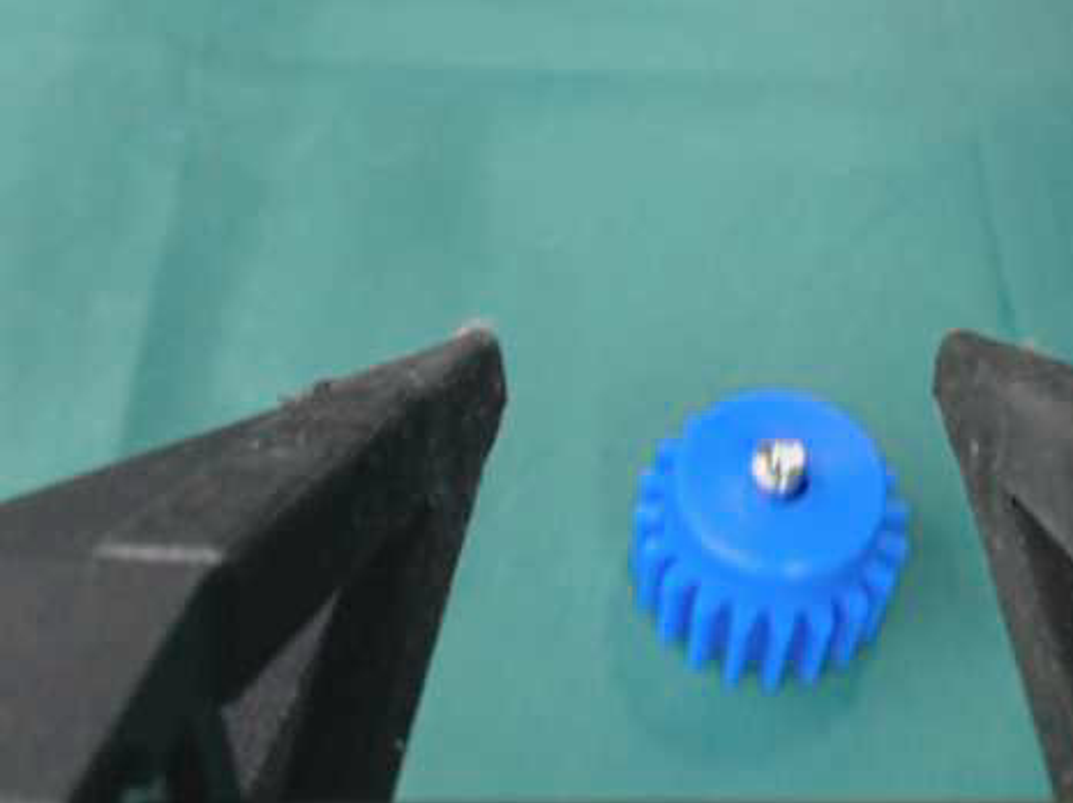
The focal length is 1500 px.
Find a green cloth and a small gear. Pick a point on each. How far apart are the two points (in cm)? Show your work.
Green cloth: at (716, 65), depth ≈ 48.2 cm
Small gear: at (771, 515), depth ≈ 33.3 cm
Offset in the image plane ≈ 12.5 cm
Depth offset = 48.2 − 33.3 = 14.9 cm
Straight-line distance = √(offset in the image plane² + depth offset²) = √(12.5² + 14.9²) = 19.4 cm
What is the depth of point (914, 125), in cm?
47.3
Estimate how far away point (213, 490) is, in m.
0.096
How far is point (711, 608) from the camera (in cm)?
33.3
